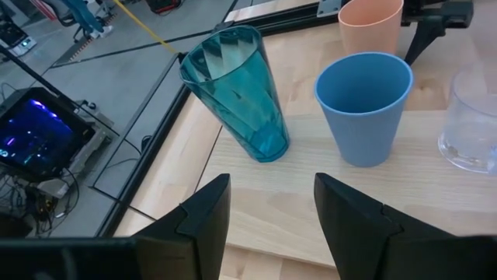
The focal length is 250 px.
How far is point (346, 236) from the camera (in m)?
0.078
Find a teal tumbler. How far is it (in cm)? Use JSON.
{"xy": [238, 73], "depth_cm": 22.3}
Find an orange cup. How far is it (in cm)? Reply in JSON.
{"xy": [368, 38], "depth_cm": 32.1}
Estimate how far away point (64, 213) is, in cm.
178.4
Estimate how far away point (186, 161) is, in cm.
46.7
